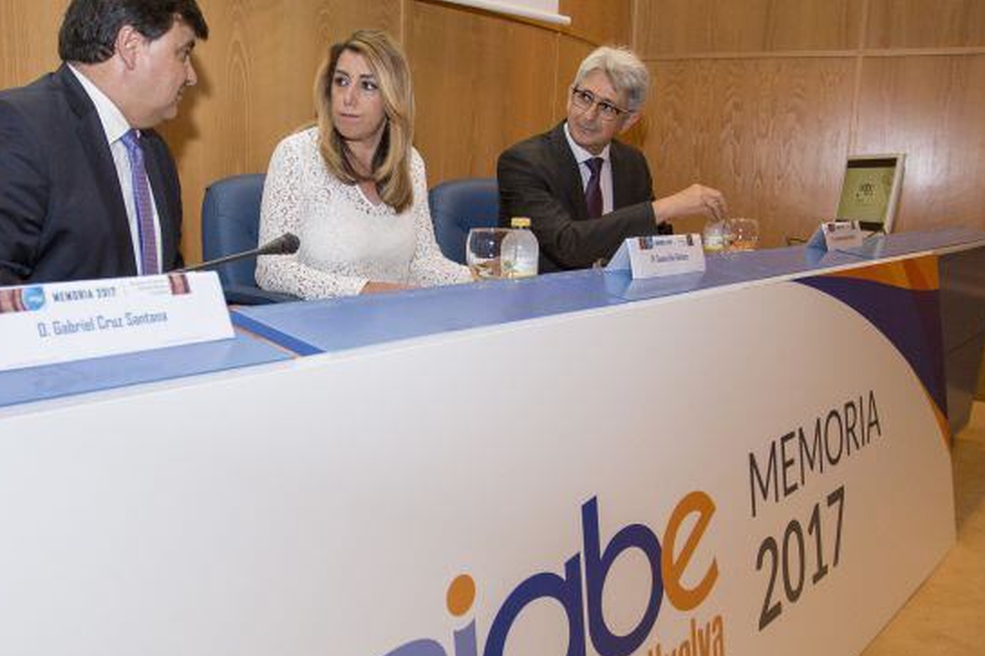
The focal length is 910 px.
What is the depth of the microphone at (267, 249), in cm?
120.6
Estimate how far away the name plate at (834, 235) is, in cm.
210.2
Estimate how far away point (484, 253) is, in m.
1.664
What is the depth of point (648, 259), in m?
1.488
